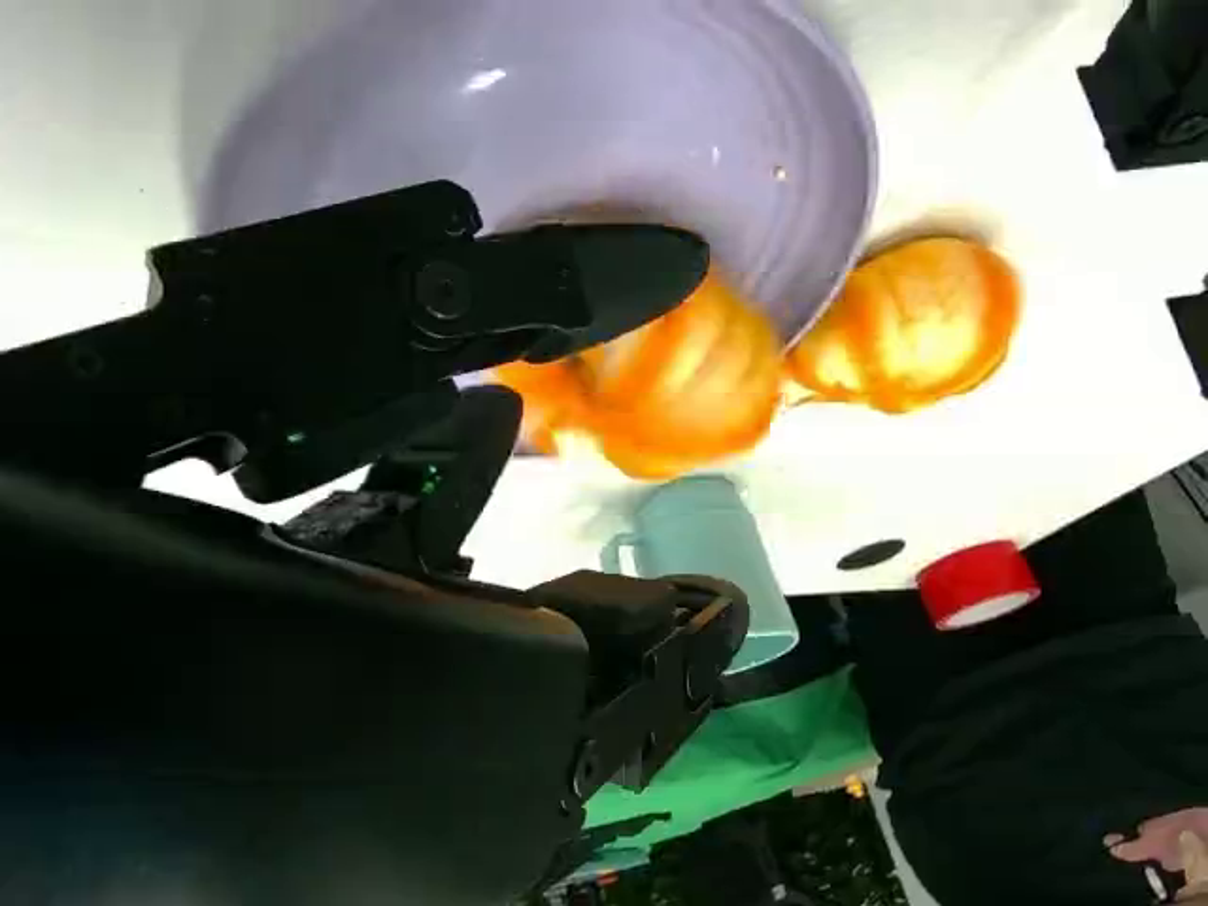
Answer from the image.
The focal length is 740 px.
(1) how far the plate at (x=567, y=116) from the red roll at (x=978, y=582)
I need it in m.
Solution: Around 0.597 m.
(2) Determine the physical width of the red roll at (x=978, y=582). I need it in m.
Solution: Around 0.097 m.
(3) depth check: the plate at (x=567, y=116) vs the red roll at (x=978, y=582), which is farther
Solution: The red roll.
